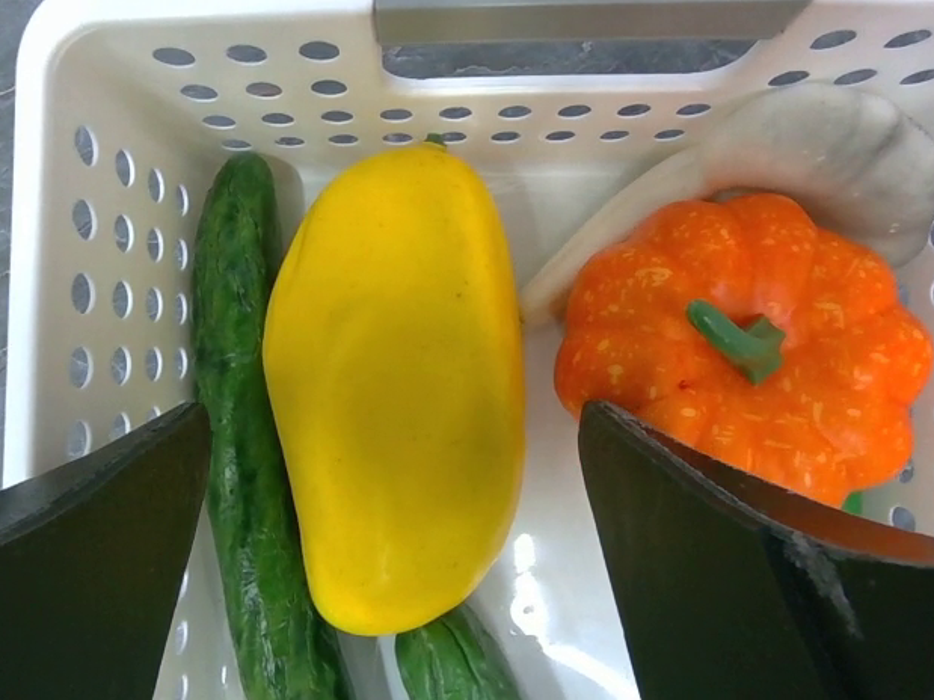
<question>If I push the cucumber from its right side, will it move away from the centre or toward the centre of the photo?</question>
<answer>away from the centre</answer>
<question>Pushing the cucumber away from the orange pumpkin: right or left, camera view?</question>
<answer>left</answer>
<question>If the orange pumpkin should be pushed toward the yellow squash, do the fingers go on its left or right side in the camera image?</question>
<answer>right</answer>
